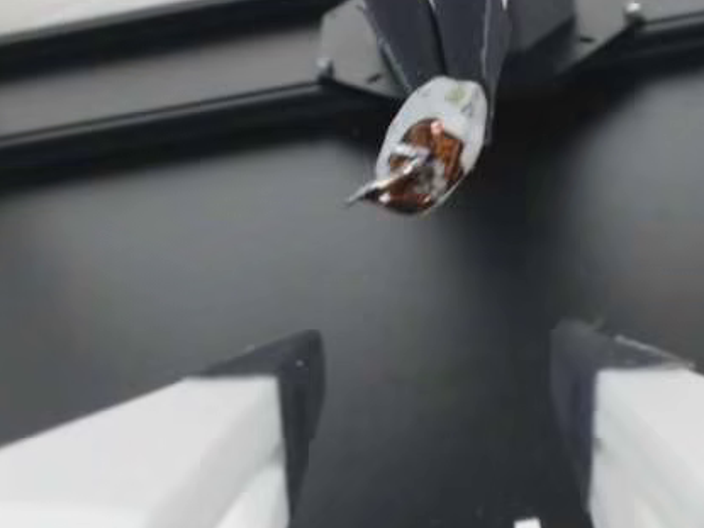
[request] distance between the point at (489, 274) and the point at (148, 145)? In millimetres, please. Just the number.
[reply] 274
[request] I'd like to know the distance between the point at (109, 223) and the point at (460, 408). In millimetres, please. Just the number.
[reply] 271
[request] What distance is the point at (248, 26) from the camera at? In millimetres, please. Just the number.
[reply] 802
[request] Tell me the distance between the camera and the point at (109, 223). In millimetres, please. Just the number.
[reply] 625
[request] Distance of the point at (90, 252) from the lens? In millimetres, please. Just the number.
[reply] 605
